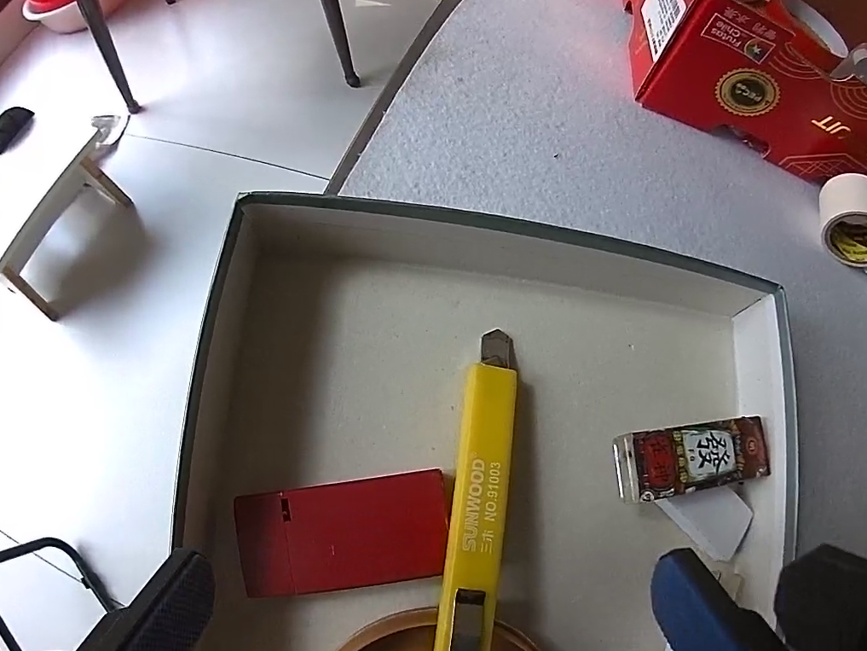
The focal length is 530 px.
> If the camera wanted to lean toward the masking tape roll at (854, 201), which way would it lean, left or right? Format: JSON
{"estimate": "right"}
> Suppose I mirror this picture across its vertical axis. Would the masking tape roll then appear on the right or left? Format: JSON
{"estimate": "left"}
